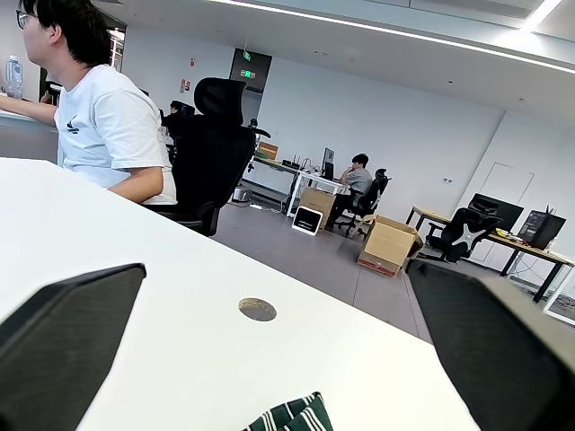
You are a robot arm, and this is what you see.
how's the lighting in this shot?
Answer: it's very bright, with the white tabletop looking washed out.
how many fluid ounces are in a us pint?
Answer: there are 16 us fluid ounces in a us pint.
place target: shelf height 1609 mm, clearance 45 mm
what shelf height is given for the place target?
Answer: the shelf height is given as 1609 mm.
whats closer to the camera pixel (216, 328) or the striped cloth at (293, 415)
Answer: The striped cloth at (293, 415).
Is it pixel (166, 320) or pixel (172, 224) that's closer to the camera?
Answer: Pixel (166, 320).
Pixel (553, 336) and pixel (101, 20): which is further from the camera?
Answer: Pixel (101, 20).
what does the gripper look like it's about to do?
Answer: it seems to be reaching toward a piece of fabric on the white table, maybe to pick it up or fold it.
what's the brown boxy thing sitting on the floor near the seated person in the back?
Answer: it's an open cardboard box.
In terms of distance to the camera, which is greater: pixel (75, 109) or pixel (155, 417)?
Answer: Pixel (75, 109).
